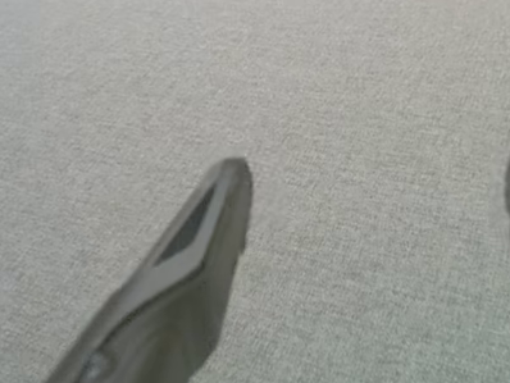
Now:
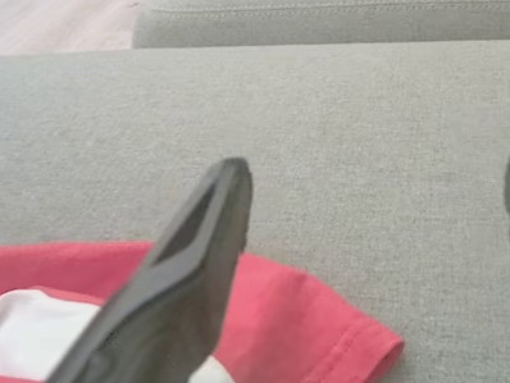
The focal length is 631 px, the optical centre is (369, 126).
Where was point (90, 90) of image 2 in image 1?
[181, 19]
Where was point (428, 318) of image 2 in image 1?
out of view
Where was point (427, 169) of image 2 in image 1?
out of view
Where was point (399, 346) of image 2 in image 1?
out of view
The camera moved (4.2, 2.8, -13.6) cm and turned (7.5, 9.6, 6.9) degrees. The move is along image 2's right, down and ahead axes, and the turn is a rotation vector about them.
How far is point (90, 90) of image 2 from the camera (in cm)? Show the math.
In image 1: (181, 19)
Lens distortion: small
Corrected for the turn = (181, 19) rotated by (-7.5, -9.6, -6.9) degrees = (54, 129)
Disparity in y = 129 - 90 = 39 px
Pixels from centre = 129 - 126 = 3 px
Depth = (focal length · move down - pixels from centre · move ahead) / disparity = (631 · 2.8 - 3 · (-13.6)) / 39 = (1766.8 - (-40.8)) / 39 = 1807.6 / 39 = 46.3 cm
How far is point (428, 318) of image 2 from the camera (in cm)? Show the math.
In image 1: out of view, so can't triangulate
Depth ≈ 26.6 cm
